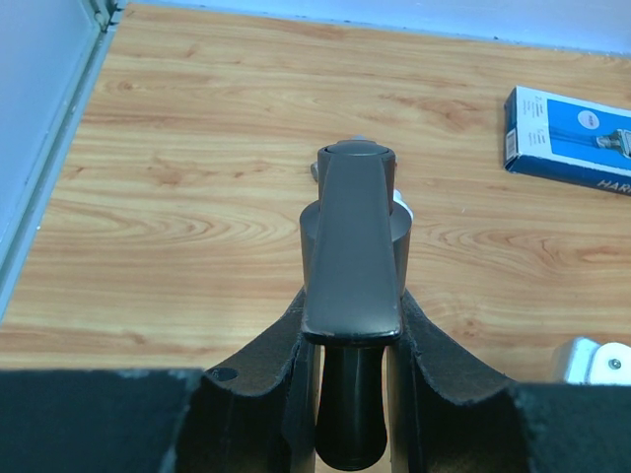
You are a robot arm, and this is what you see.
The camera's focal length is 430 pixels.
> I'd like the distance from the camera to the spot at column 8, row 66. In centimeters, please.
46.5 centimeters
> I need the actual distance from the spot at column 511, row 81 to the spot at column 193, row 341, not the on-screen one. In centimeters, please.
51.5 centimeters
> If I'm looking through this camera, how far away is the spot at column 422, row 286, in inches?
16.3 inches
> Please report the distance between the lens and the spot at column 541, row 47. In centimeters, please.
60.0 centimeters
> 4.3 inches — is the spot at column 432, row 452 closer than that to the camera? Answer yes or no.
yes
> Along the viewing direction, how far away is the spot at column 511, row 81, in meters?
0.561 meters
